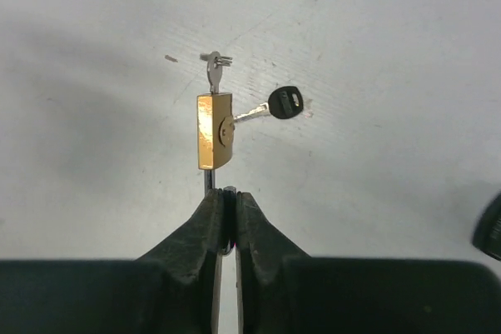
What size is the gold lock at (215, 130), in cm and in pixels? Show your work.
Real size ~ 3.1 cm
Opposite edges: (215, 94), (217, 168)
Size in pixels = sqrt((217 - 215)**2 + (168 - 94)**2) = 74 px
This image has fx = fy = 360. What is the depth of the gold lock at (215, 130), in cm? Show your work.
Depth = focal length * real size / size in pixels = 360 * 3.1 / 74 = 15.1 cm
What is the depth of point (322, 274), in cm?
3.3
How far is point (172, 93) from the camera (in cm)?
32.0
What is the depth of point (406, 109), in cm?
29.2
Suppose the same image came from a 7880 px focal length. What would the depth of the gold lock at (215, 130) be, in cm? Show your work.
Depth = focal length * real size / size in pixels = 7880 * 3.1 / 74 = 330.1 cm
